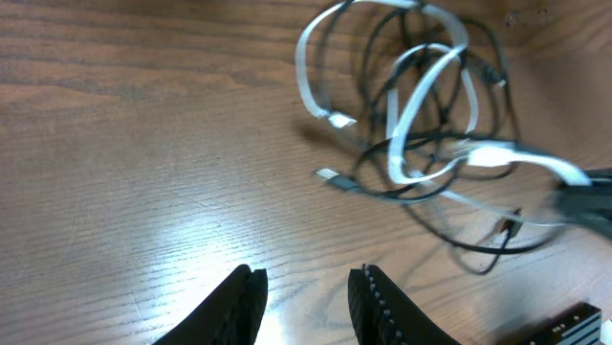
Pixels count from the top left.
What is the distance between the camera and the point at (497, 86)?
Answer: about 35.2 cm
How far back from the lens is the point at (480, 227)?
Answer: about 37.7 cm
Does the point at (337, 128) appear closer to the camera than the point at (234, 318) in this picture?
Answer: no
